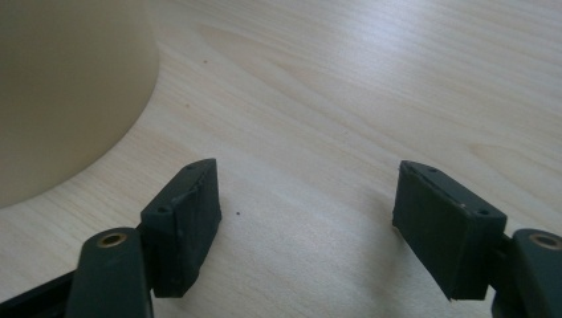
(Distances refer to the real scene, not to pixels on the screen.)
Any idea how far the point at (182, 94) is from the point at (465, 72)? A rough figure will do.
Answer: I get 14 centimetres.
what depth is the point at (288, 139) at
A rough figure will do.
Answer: Roughly 13 centimetres.
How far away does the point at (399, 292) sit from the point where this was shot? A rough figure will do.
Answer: I'd estimate 10 centimetres.
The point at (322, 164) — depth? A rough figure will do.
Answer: 12 centimetres or so.
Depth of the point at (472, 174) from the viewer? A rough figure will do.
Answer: 12 centimetres.
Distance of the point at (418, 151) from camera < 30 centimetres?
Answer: Yes.
